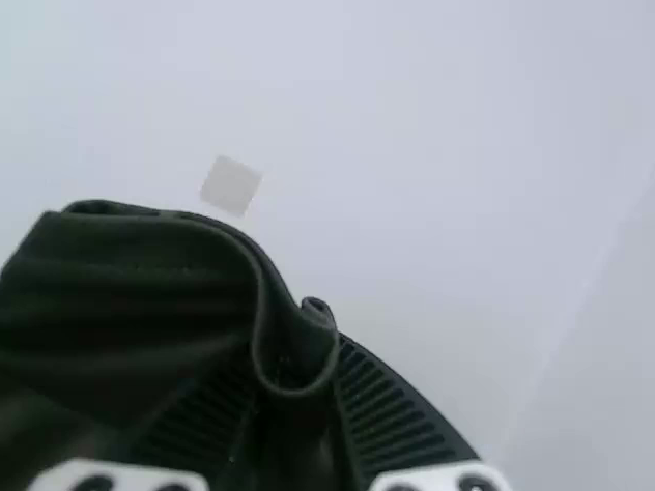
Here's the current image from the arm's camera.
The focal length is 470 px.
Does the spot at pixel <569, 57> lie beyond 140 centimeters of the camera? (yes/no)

no

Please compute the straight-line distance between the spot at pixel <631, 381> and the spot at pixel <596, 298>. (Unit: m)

0.111 meters

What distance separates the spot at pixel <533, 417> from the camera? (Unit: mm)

634 millimeters

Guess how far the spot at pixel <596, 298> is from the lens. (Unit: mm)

599 millimeters

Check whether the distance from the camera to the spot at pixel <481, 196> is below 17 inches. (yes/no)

no

